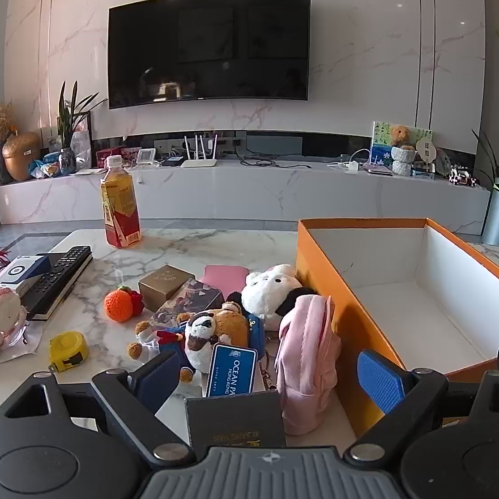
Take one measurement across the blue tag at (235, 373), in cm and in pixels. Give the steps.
Physical size: about 3.7 cm
Edge pixels: (210, 369), (253, 377)
Apparent size = sqrt((253 - 210)^2 + (377 - 369)^2) = 44 px
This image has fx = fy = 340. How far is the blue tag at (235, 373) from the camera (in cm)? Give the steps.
Distance = focal length * physical size / apparent size = 340 * 3.7 / 44 = 28.6 cm
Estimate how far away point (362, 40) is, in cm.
151.6
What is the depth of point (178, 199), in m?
1.80
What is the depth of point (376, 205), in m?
1.77
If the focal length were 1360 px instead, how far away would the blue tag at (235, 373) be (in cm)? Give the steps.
Distance = focal length * physical size / apparent size = 1360 * 3.7 / 44 = 114.4 cm
